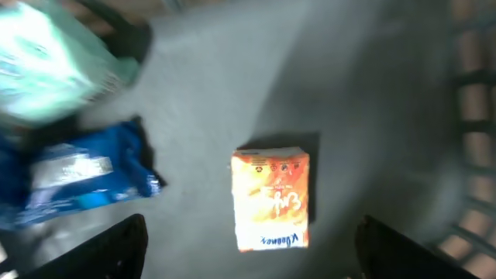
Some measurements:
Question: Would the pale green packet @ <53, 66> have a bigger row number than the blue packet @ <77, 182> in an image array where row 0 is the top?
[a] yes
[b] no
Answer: [b]

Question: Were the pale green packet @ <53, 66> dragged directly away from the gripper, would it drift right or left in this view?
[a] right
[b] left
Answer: [b]

